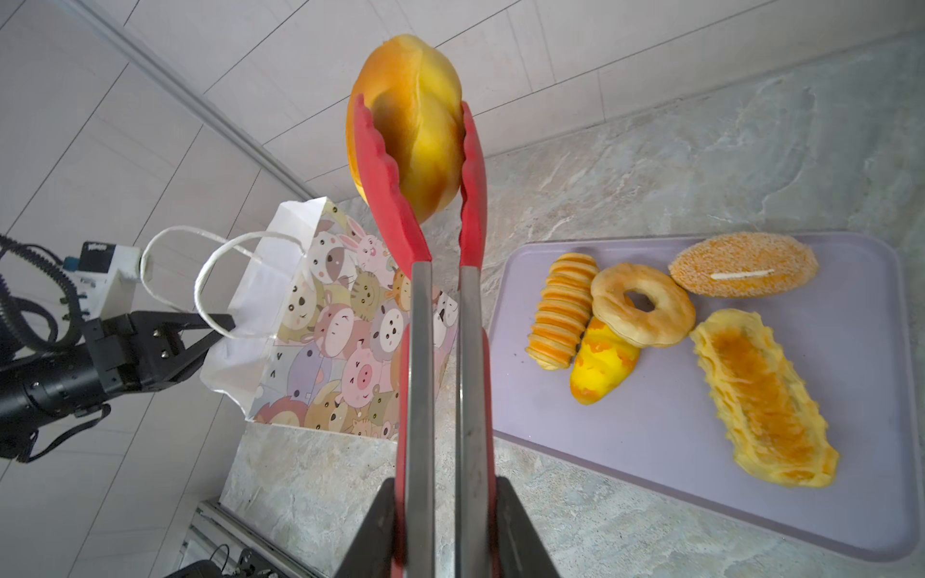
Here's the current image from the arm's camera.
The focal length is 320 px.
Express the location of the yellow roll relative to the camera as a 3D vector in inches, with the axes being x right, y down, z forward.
(6.8, 2.3, 14.0)

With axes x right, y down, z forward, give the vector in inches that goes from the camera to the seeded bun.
(11.3, -1.7, 12.2)

